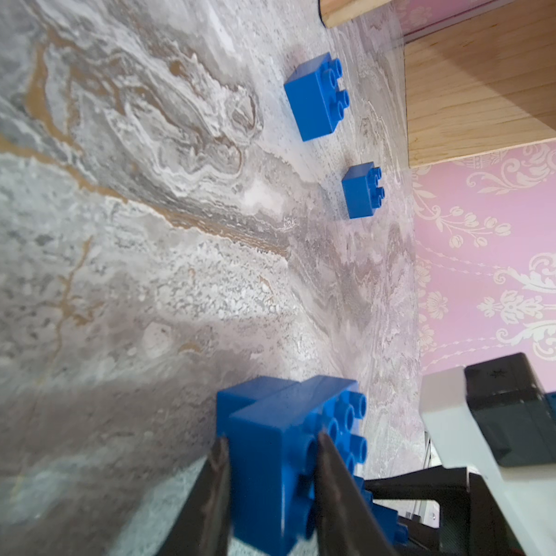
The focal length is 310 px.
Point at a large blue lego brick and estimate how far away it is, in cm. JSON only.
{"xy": [319, 103], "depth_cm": 17.1}
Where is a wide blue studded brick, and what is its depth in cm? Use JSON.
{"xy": [272, 431], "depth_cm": 8.4}
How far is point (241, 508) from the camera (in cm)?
8.6
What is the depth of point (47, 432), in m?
0.070
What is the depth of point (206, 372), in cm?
11.3
